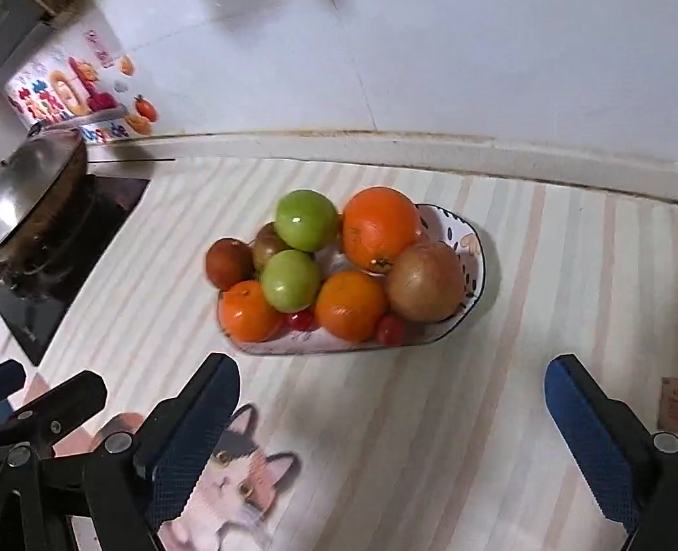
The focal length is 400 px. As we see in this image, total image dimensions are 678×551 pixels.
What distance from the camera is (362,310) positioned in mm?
330

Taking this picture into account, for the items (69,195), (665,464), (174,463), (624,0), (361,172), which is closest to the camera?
(665,464)

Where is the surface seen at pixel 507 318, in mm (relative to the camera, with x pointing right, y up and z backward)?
(148, -40, -335)

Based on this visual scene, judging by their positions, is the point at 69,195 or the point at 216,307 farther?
the point at 69,195

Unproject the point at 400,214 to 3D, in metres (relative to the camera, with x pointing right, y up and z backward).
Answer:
(0.053, 0.053, -0.346)

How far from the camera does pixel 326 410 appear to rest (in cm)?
34.6

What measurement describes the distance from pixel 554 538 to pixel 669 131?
38.5 cm

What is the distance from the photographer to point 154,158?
0.74 m

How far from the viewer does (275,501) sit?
31.2cm

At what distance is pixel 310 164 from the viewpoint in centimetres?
54.6

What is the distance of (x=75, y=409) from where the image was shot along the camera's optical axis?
0.433 ft

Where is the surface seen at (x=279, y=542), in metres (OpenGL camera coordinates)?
(-0.058, -0.229, -0.289)

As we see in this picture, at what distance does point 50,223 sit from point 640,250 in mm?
816

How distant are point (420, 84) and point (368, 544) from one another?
436 millimetres

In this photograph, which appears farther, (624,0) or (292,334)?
(292,334)

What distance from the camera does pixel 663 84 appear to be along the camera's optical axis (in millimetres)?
243

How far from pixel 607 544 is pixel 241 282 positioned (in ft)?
1.30

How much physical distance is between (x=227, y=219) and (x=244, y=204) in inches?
1.27

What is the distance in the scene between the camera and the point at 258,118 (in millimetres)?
536

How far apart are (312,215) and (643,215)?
1.121 feet

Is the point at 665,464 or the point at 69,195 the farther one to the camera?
the point at 69,195

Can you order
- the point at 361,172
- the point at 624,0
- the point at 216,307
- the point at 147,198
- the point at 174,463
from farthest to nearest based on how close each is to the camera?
1. the point at 147,198
2. the point at 361,172
3. the point at 216,307
4. the point at 624,0
5. the point at 174,463

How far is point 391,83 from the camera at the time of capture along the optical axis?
39.8cm
